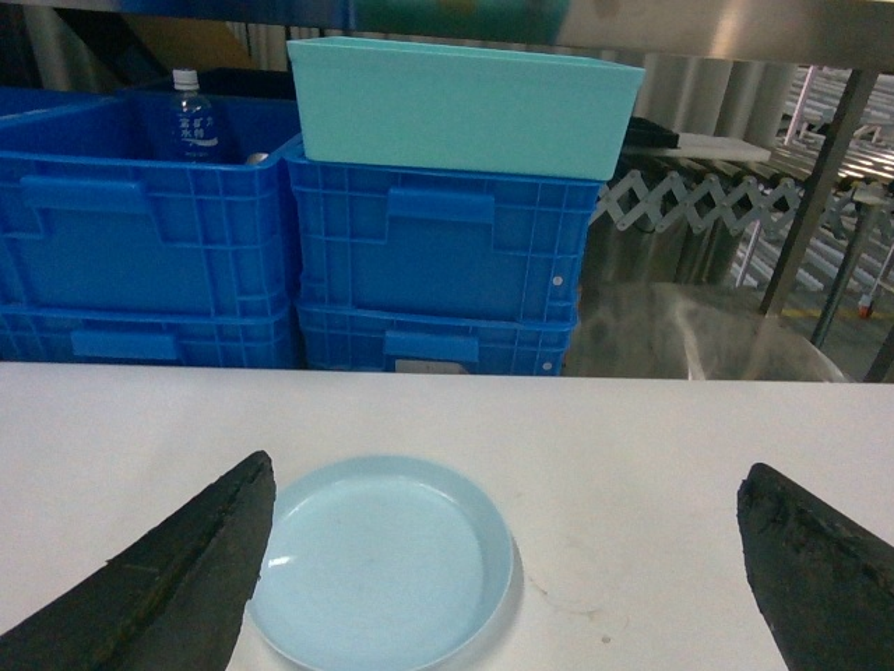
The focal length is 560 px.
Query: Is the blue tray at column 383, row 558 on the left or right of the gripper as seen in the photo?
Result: Left, judging by the image.
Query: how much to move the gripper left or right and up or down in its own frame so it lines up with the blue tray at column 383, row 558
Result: Go 0.063 meters to the left and 0.252 meters down.
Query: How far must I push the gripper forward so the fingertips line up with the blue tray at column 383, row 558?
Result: Approx. 0.186 meters.
